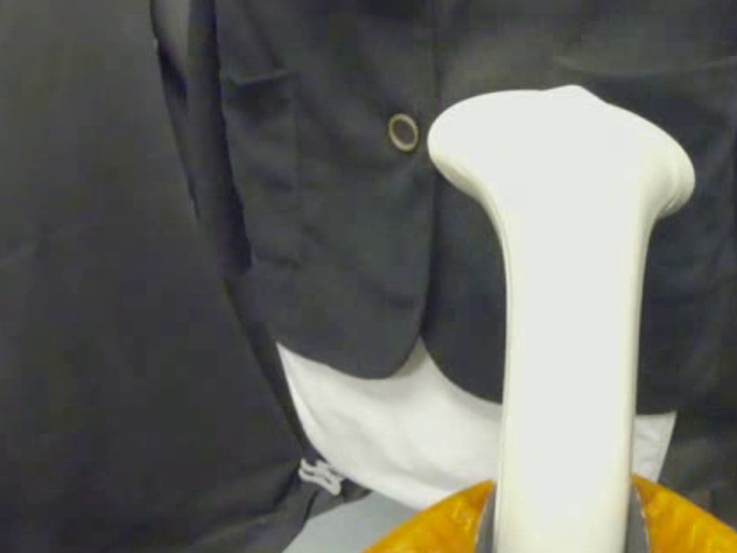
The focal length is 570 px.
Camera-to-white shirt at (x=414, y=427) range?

about 17.0 in

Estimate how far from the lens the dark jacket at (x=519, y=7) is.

about 10.3 in

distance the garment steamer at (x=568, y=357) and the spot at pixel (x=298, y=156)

about 11.6 in

